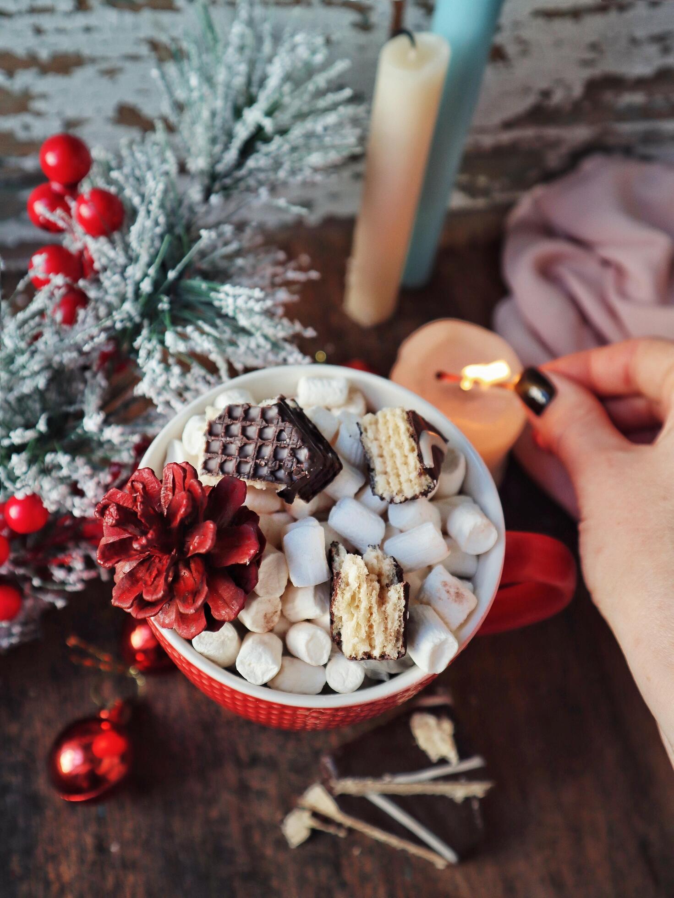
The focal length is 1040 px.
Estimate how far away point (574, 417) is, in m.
0.366
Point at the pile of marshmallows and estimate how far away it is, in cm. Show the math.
Position in the image: (355, 525)
Endpoints: (309, 692), (364, 396)
Apparent size = sqrt((364 - 309)^2 + (692 - 396)^2) = 301 px
True size: about 8.8 cm
Depth = focal length * true size / apparent size = 1040 * 8.8 / 301 = 30.4 cm
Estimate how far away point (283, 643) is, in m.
0.306
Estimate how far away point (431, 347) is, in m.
0.403
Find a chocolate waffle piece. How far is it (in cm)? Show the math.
Position in the image: (269, 448)
Endpoints: (205, 432), (341, 468)
Apparent size = sqrt((341 - 205)^2 + (468 - 432)^2) = 141 px
True size: about 4.1 cm
Depth = focal length * true size / apparent size = 1040 * 4.1 / 141 = 30.2 cm
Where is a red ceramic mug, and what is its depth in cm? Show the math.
Position in the image: (484, 577)
Endpoints: (176, 663), (502, 516)
Apparent size = sqrt((502 - 176)^2 + (663 - 516)^2) = 358 px
True size: about 10.8 cm
Depth = focal length * true size / apparent size = 1040 * 10.8 / 358 = 31.4 cm
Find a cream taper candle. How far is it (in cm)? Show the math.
Position in the image: (393, 170)
Endpoints: (366, 326), (423, 32)
Apparent size = sqrt((423 - 366)^2 + (326 - 32)^2) = 299 px
True size: about 11.5 cm
Depth = focal length * true size / apparent size = 1040 * 11.5 / 299 = 40.0 cm
